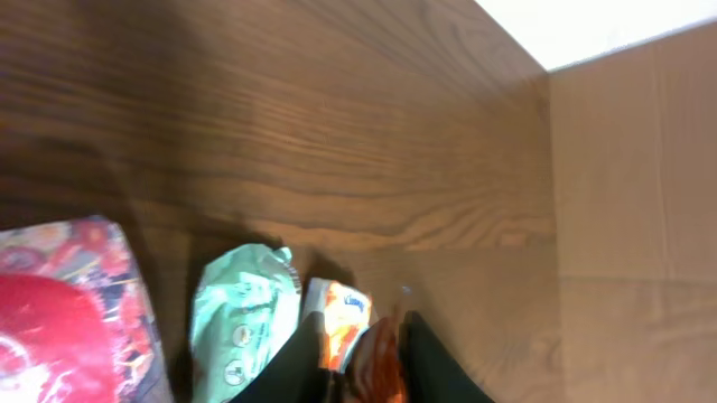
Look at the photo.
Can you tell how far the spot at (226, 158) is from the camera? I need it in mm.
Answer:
232 mm or so.
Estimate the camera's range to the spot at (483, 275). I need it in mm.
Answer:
Approximately 479 mm.
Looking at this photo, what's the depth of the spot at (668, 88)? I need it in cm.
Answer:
Somewhere near 61.1 cm.
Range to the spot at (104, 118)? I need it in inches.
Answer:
Close to 7.3 in.
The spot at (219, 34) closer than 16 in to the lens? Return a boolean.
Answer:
true
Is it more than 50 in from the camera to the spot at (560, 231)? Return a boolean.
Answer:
false
